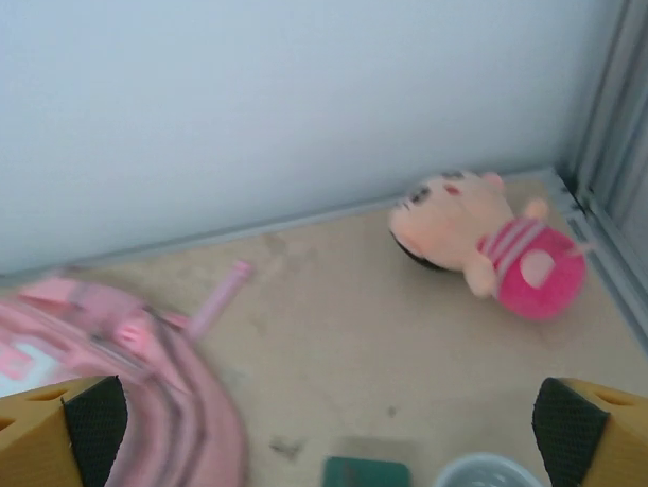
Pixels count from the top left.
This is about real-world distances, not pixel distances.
Quick check: how far is the point at x=24, y=132 from the point at x=250, y=330? Tell me briefly.

14.0 in or so.

please estimate depth for the point at x=192, y=360
Answer in a sentence.

I'd estimate 17.3 in.

the point at x=522, y=282 or the point at x=189, y=290 nearer to camera
Tell me briefly.

Closer: the point at x=522, y=282

How far off is the point at x=459, y=68 from whoever took this picture? Tell me briefly.

Close to 18.0 in.

Need to know how much deeper the point at x=276, y=202 is than the point at x=250, y=330. Answer in a sentence.

It's 5.3 in farther away.

From where this photo was taken, how far away is the point at x=24, y=132? Tell me briefly.

Around 19.3 in.

Measure the straight-line distance from the point at x=276, y=202 to the point at x=192, y=360. Answer in a sentence.

It comes to 9.8 in.

